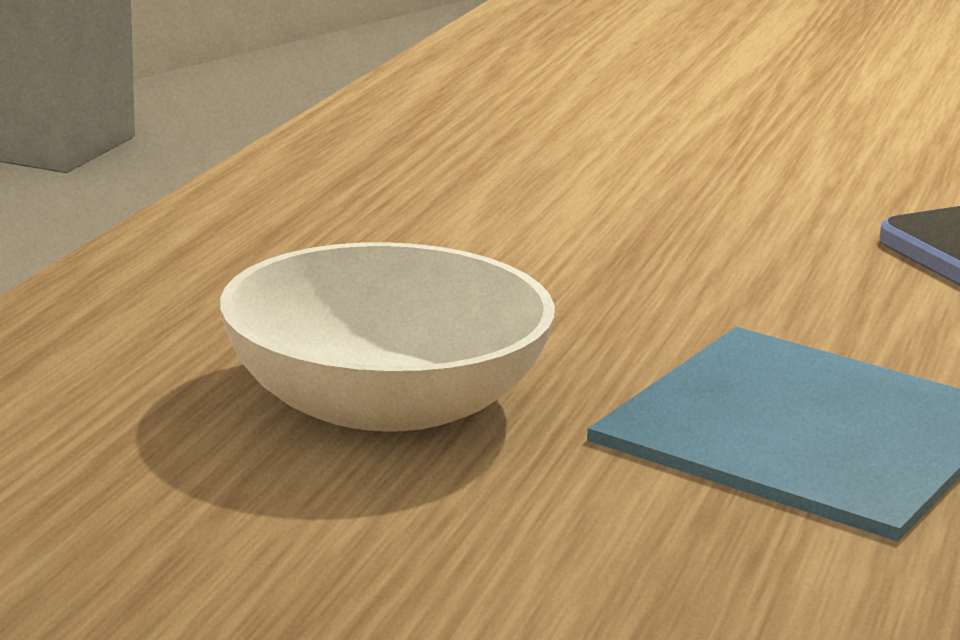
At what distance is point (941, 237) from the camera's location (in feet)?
2.12

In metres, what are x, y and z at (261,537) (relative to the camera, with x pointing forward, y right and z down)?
(0.456, -0.052, 0.052)

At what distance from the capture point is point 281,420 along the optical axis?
51.4 cm

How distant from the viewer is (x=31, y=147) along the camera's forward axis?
3.06m

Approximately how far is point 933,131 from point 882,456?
32.1 cm

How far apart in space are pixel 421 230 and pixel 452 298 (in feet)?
0.34

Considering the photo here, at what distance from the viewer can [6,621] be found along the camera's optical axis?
417 millimetres

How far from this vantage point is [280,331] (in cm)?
54.0

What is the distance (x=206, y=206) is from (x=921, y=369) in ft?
0.84

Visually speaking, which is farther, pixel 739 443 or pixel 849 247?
pixel 849 247

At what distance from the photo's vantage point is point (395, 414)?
1.600 ft

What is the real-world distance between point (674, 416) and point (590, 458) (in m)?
0.03

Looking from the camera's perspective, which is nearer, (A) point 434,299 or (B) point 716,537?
(B) point 716,537

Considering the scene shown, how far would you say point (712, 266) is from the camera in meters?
0.64

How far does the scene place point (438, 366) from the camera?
48.0 centimetres

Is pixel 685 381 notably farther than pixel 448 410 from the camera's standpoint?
Yes

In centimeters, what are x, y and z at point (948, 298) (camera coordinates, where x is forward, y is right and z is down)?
(61.8, 15.2, -0.7)

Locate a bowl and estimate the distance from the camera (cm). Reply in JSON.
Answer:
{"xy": [386, 328], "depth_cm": 55.5}
